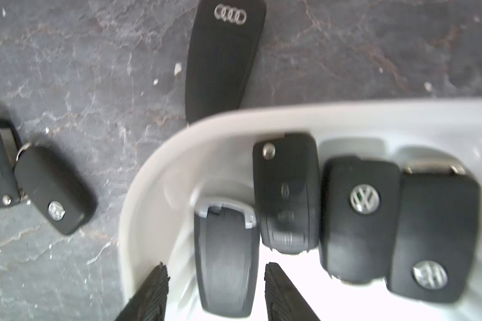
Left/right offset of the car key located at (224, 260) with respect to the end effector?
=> 0.5 cm to the right.
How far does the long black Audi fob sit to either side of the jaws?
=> 0.5 cm to the right.
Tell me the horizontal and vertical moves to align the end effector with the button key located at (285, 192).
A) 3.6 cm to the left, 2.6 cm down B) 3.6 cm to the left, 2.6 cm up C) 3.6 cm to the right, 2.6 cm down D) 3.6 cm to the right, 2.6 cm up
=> D
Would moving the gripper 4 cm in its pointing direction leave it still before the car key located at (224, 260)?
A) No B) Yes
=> A
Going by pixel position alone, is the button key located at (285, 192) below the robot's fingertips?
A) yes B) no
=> B
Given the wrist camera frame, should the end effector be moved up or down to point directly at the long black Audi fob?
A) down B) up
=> B
